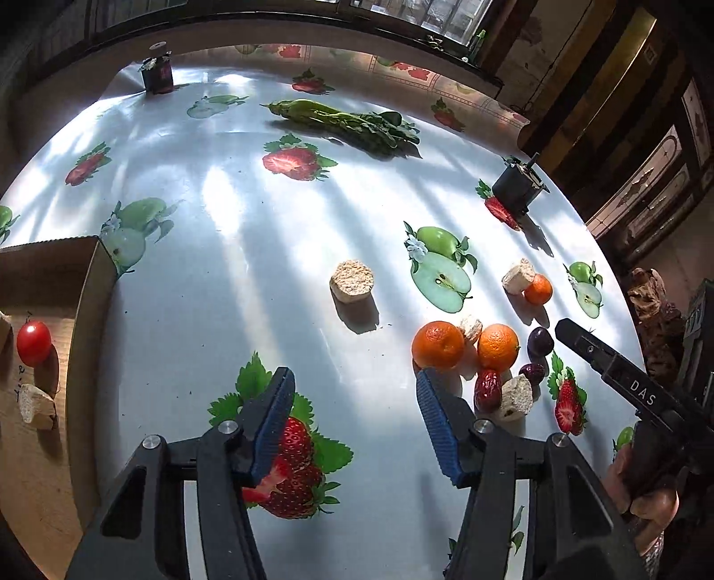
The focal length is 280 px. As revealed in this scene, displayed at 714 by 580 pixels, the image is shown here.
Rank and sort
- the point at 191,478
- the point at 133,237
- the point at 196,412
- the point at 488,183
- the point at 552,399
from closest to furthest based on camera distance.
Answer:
the point at 191,478 < the point at 196,412 < the point at 133,237 < the point at 552,399 < the point at 488,183

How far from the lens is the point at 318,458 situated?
0.433ft

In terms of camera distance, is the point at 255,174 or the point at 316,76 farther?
the point at 316,76

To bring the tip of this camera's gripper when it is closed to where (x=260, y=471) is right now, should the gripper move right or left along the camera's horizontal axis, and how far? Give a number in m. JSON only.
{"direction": "left", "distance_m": 0.027}

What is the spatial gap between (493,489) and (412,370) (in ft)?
0.407

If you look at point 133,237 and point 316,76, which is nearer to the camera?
point 133,237

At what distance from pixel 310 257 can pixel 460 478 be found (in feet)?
0.543

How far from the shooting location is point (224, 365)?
5.56 inches

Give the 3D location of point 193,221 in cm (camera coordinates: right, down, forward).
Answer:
(-12.6, -6.1, 17.8)

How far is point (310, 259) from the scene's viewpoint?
0.626 ft

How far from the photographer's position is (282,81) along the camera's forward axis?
1.161ft

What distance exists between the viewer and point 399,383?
0.546 feet

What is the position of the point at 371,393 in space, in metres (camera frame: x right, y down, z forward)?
(0.009, 0.056, 0.158)

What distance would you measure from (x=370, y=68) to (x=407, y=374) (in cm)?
52.0

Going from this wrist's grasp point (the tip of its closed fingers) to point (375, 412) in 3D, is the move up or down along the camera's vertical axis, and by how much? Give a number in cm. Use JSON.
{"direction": "down", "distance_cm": 3.2}

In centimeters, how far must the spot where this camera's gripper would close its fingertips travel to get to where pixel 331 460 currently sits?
5.5

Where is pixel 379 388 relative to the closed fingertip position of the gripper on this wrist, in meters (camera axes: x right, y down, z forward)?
(0.015, 0.019, 0.031)

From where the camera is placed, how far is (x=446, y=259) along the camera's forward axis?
23.3 cm

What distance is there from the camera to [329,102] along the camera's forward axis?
0.344m

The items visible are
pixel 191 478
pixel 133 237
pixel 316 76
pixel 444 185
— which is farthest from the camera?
pixel 316 76

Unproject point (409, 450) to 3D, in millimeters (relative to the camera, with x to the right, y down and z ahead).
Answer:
(33, 91, 147)

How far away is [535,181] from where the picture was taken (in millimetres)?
296

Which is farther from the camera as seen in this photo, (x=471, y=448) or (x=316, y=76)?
(x=316, y=76)

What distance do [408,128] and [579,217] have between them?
0.331 m

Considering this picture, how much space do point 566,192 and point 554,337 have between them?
132.2cm

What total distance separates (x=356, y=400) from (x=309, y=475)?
0.173 ft

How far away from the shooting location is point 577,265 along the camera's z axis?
1.023 ft
